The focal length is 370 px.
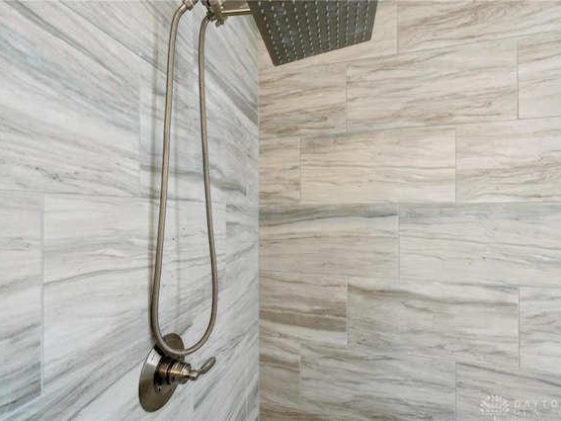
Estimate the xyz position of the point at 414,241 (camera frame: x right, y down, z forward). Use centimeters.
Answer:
(45, 11, 125)

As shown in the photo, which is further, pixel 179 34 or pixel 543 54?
pixel 543 54

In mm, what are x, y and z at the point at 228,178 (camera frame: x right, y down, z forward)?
(-160, -99, 1128)

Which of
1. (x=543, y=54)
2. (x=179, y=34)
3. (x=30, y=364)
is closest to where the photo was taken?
(x=30, y=364)

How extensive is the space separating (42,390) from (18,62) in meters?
0.45

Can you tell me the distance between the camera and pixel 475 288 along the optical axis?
1207 millimetres

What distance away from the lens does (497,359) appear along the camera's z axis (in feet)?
3.90

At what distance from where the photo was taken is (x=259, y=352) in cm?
143

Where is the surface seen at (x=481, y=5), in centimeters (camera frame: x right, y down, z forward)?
(65, -66, 121)

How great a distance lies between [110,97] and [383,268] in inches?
39.5

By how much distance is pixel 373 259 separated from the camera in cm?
129

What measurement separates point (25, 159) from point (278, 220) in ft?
3.18

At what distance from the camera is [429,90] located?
1249mm

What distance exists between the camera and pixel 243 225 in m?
1.26

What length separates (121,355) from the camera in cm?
67

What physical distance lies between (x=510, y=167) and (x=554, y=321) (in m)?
0.49

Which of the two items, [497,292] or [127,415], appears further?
[497,292]

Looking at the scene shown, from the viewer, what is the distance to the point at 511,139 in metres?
1.17

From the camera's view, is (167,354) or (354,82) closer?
(167,354)

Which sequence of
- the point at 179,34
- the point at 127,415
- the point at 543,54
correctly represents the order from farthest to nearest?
the point at 543,54, the point at 179,34, the point at 127,415

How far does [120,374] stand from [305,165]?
0.92 meters

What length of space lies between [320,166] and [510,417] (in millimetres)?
1017

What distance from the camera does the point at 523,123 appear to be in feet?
3.81
